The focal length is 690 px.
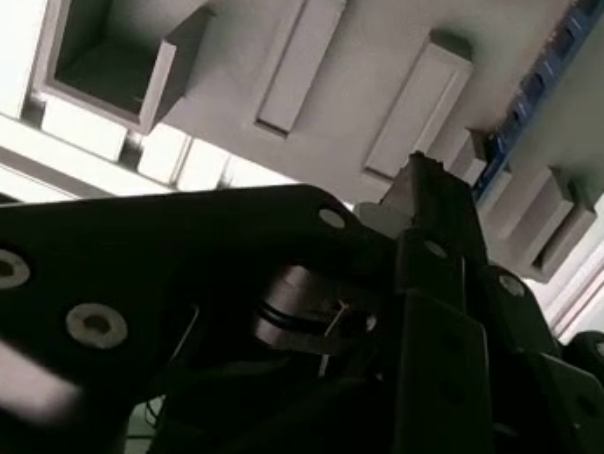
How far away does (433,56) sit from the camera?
0.23m

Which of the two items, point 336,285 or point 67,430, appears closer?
point 67,430

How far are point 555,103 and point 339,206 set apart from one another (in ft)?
0.50

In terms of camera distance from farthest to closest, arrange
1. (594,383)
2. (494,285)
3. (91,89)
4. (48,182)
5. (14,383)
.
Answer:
(48,182)
(91,89)
(494,285)
(594,383)
(14,383)

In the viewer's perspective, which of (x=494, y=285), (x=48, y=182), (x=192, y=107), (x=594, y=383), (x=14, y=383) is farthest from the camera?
(x=48, y=182)

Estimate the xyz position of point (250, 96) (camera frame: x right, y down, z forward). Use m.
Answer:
(-0.018, -0.047, 0.258)

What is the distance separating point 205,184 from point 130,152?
1.26 inches

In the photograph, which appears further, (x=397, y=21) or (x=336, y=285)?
(x=397, y=21)

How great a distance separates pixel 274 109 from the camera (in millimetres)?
250

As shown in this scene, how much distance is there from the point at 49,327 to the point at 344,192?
0.671 feet

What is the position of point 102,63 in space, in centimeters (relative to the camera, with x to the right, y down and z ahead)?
(-6.7, -5.5, 24.4)

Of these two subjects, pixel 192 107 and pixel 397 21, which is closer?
pixel 397 21

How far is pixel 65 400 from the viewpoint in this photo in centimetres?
7.1

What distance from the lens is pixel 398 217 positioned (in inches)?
5.45

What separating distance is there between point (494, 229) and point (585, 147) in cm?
4.7

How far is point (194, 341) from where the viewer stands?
10.1cm

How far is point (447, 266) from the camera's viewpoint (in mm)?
118

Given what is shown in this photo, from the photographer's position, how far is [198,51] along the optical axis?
0.827ft

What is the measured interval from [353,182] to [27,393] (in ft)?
0.68

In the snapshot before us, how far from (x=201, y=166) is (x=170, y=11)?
6.3 cm

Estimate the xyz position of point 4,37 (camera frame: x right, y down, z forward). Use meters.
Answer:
(-0.108, -0.069, 0.267)

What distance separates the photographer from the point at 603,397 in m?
0.09

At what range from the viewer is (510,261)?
0.903 ft
